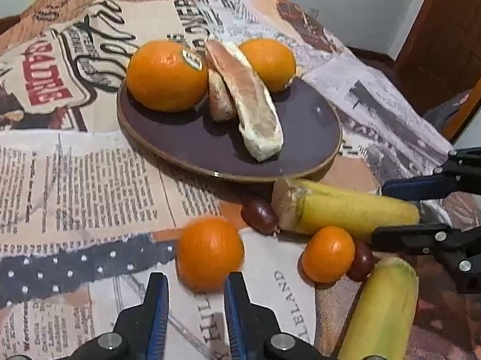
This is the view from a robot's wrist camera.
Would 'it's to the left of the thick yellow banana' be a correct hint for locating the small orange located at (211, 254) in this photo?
yes
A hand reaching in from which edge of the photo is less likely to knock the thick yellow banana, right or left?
left
